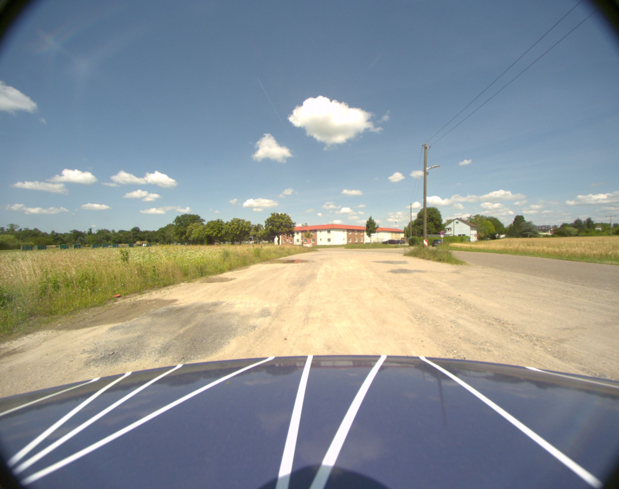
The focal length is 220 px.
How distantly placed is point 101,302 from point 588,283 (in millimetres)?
14106

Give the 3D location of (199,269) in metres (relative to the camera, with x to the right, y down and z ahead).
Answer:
(-5.40, 1.08, 10.50)

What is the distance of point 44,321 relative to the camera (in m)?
4.59

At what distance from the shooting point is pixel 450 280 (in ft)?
26.4

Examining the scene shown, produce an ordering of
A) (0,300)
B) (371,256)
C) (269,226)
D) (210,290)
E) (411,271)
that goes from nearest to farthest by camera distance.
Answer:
(0,300), (210,290), (411,271), (371,256), (269,226)

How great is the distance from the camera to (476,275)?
349 inches

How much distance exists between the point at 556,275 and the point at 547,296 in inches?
150

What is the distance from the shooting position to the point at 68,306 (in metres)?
5.31

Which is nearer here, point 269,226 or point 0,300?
point 0,300

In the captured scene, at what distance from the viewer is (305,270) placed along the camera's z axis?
39.8 ft

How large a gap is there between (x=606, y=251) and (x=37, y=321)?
23520 millimetres

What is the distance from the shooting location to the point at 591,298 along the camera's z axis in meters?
5.35

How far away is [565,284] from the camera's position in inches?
267

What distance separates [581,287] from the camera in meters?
6.29

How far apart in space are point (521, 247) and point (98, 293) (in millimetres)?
25294

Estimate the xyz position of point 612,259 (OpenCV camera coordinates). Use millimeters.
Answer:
(15128, 619, 10884)

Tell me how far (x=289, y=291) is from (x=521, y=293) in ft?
21.9

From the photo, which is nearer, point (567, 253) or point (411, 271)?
point (411, 271)

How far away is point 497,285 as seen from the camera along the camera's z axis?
7048 mm

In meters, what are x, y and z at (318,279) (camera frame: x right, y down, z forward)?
(0.34, 1.36, 9.18)

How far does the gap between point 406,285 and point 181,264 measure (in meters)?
9.98

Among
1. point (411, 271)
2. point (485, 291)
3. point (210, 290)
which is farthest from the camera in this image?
point (411, 271)

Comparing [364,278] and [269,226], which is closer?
[364,278]
